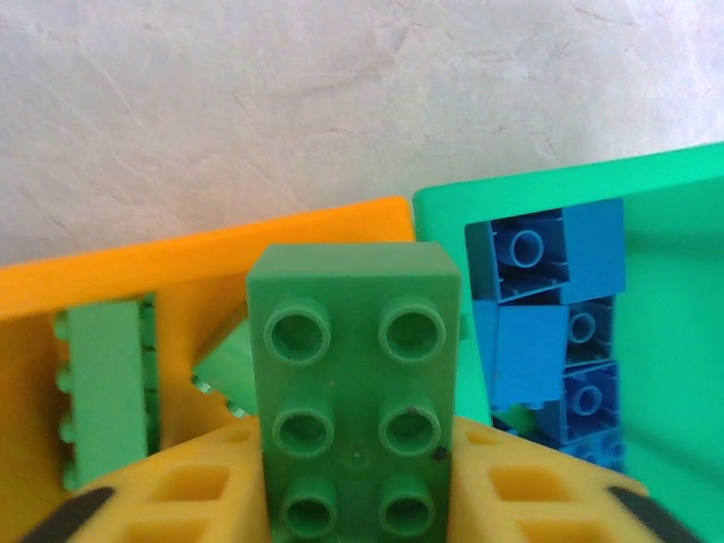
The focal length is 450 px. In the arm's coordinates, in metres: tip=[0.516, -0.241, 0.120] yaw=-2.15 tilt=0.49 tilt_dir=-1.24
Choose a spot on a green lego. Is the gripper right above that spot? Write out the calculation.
Green lego: at (353, 375)
Going straight down, the gripper lands at: (359, 441)
Gap right in the picture ≈ -0.007 m
Gap up in the picture ≈ 0.020 m
Picture right, in the arm's axes = (cos(yaw), sin(yaw)) = (cos(-2.15), sin(-2.15)) = (-0.547, -0.837)
Picture up, in the arm's axes = (-sin(yaw), cos(yaw)) = (0.837, -0.547)
Move = gap right × picture right + gap up × picture up = -0.007 × (-0.547, -0.837) + 0.020 × (0.837, -0.547) = (0.021, -0.005) m
Goal = tip + move = (0.516, -0.241) + (0.021, -0.005) = (0.537, -0.246) m
Distance to move = √(0.021² + (-0.005)²) = 0.022 m
Lined up (within 0.02 m)? 0.022 ≥ 0.02, so no
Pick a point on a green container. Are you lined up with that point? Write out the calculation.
Green container: at (668, 341)
Going straight down, the gripper lands at: (359, 441)
Gap right in the picture ≈ 0.142 m
Gap up in the picture ≈ 0.001 m
Picture right, in the arm's axes = (cos(yaw), sin(yaw)) = (cos(-2.15), sin(-2.15)) = (-0.547, -0.837)
Picture up, in the arm's axes = (-sin(yaw), cos(yaw)) = (0.837, -0.547)
Move = gap right × picture right + gap up × picture up = 0.142 × (-0.547, -0.837) + 0.001 × (0.837, -0.547) = (-0.077, -0.119) m
Goal = tip + move = (0.516, -0.241) + (-0.077, -0.119) = (0.439, -0.360) m
Distance to move = √((-0.077)² + (-0.119)²) = 0.142 m
Lined up (within 0.02 m)? 0.142 ≥ 0.02, so no
